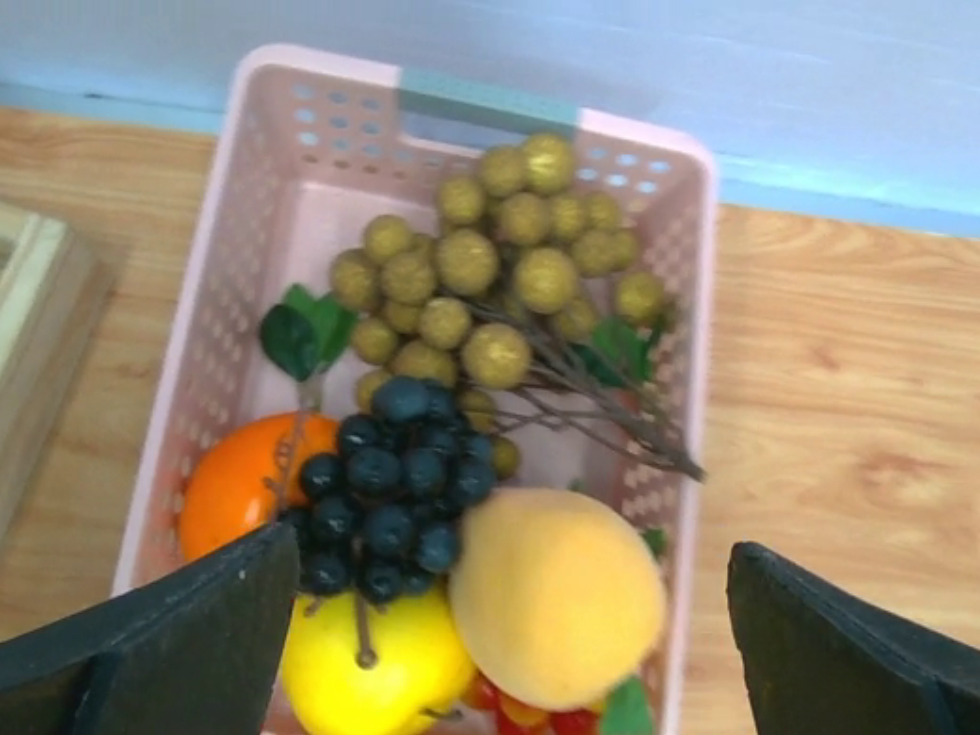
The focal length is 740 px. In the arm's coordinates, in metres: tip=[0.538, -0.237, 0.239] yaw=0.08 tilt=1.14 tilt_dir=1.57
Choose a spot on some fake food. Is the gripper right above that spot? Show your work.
Fake food: at (464, 432)
Going straight down, the gripper lands at: (455, 595)
Offset right in the image: about 0.001 m
Offset up in the image: about 0.063 m
Image right, in the arm's axes = (cos(yaw), sin(yaw)) = (cos(0.08), sin(0.08)) = (0.997, 0.080)
Image up, in the arm's axes = (-sin(yaw), cos(yaw)) = (-0.080, 0.997)
Move = offset right * image right + offset up * image up = 0.001 * (0.997, 0.080) + 0.063 * (-0.080, 0.997) = (-0.004, 0.063) m
Target = tip + move = (0.538, -0.237) + (-0.004, 0.063) = (0.534, -0.174) m
Distance to move = sqrt((-0.004)^2 + 0.063^2) = 0.063 m
Lined up (within 0.02 m)? 0.063 >= 0.02, so no
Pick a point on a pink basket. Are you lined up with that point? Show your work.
Pink basket: at (692, 359)
Going straight down, the gripper lands at: (455, 595)
Offset right in the image: about 0.098 m
Offset up in the image: about 0.103 m
Image right, in the arm's axes = (cos(yaw), sin(yaw)) = (cos(0.08), sin(0.08)) = (0.997, 0.080)
Image up, in the arm's axes = (-sin(yaw), cos(yaw)) = (-0.080, 0.997)
Move = offset right * image right + offset up * image up = 0.098 * (0.997, 0.080) + 0.103 * (-0.080, 0.997) = (0.089, 0.111) m
Target = tip + move = (0.538, -0.237) + (0.089, 0.111) = (0.627, -0.126) m
Distance to move = sqrt(0.089^2 + 0.111^2) = 0.142 m
Lined up (within 0.02 m)? 0.142 >= 0.02, so no
